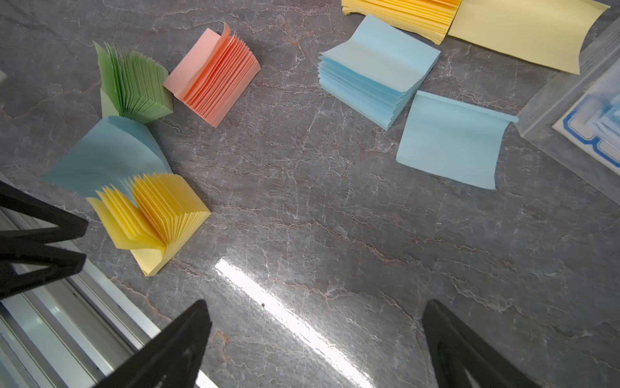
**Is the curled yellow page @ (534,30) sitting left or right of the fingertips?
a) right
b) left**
a) right

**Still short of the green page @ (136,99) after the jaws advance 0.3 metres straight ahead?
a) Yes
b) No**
b) No

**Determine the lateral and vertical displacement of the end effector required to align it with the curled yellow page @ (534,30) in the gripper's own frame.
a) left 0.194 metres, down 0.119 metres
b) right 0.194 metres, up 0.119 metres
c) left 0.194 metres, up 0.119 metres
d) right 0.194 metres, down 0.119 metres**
b) right 0.194 metres, up 0.119 metres

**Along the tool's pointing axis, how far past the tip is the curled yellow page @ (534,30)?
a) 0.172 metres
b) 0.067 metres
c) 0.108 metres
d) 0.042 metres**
a) 0.172 metres

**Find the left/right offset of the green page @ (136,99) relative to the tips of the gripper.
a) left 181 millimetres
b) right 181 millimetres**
a) left 181 millimetres

